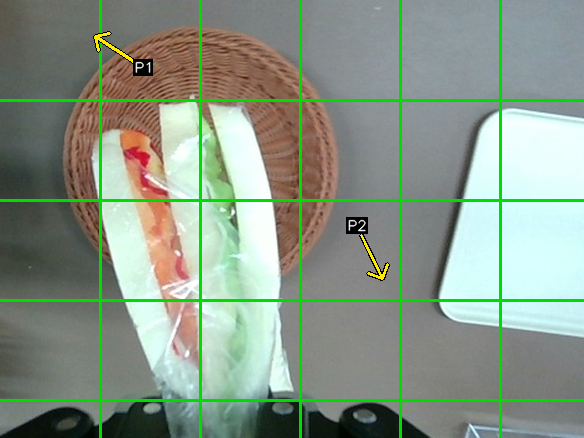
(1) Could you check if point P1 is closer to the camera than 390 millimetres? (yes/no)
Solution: no
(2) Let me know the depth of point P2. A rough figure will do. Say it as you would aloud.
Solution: six hundred nine millimetres
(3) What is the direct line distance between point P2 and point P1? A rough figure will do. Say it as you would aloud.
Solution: four hundred forty-two millimetres
